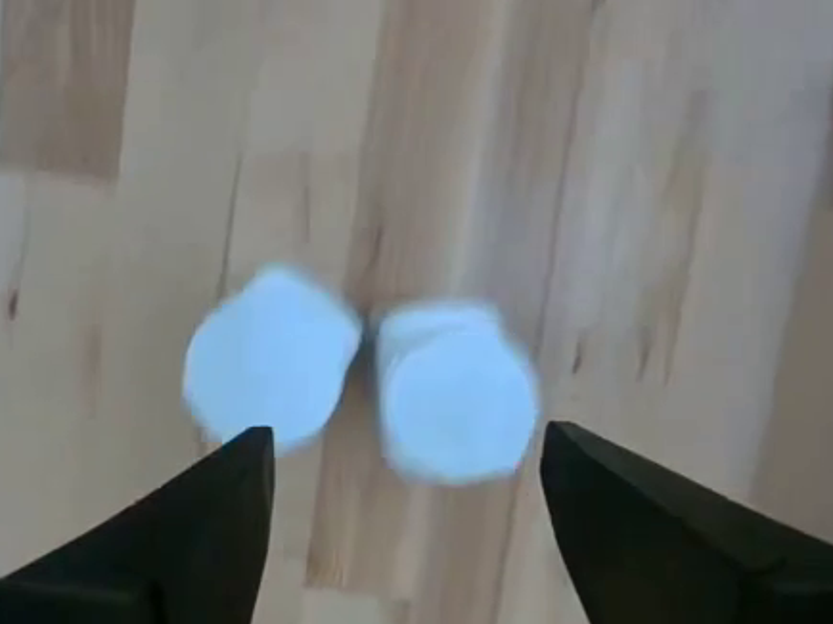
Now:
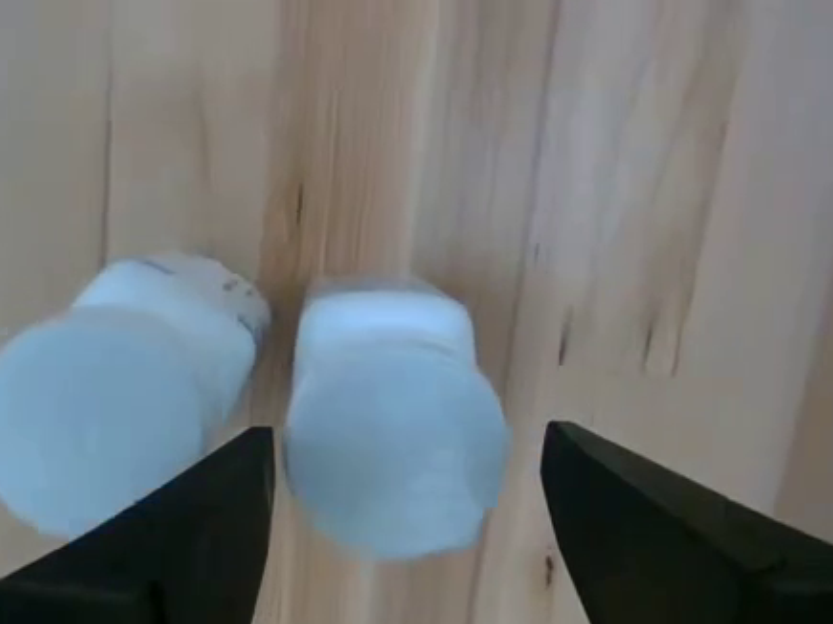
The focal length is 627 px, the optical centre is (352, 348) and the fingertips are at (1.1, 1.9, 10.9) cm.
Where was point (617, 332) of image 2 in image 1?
[620, 350]
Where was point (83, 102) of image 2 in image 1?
[219, 166]
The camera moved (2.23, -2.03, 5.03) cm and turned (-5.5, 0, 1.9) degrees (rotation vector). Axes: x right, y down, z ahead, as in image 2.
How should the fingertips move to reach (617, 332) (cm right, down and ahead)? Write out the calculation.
Same point in image 1: (620, 350)
Lens distortion: small
With the camera's turn undone = (620, 350) rotated by (5.5, 0, -1.9) degrees = (620, 281)
Shift in y = 281 - 332 = -51 px
Pixels from centre = 281 - 348 = -67 px
Depth = (focal length * move down - pixels from centre * move ahead) / shift = (627 * (-2.03) - (-67) * 5.03) / (-51) = (-1272.81 - (-337.01)) / (-51) = -935.8 / (-51) = 18.3 cm
Right of the camera = (x - centre x) * depth / focal length = (617 - 352) * 18.3 / 627 = 7.7 cm
Down from the camera = (y - centre y) * depth / focal length = (332 - 348) * 18.3 / 627 = -0.5 cm
From the fingertips = (right, down, depth) - fingertips = (7.7, -0.5, 18.3) - (1.1, 1.9, 10.9) = (6.6, -2.4, 7.4) cm
Between the fingers? no
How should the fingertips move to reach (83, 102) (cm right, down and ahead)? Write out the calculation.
Same point in image 1: (219, 166)
Lens distortion: small
With the camera's turn undone = (219, 166) rotated by (5.5, 0, -1.9) degrees = (207, 103)
Shift in x = 207 - 83 = 124 px
Pixels from centre = 207 - 352 = -145 px
Depth = (focal length * move right - pixels from centre * move ahead) / shift = (627 * 2.23 - (-145) * 5.03) / 124 = (1398.21 - (-729.35)) / 124 = 2127.56 / 124 = 17.2 cm
Right of the camera = (x - centre x) * depth / focal length = (83 - 352) * 17.2 / 627 = -7.4 cm
Down from the camera = (y - centre y) * depth / focal length = (102 - 348) * 17.2 / 627 = -6.7 cm
From the fingertips = (right, down, depth) - fingertips = (-7.4, -6.7, 17.2) - (1.1, 1.9, 10.9) = (-8.5, -8.6, 6.3) cm
Between the fingers? no
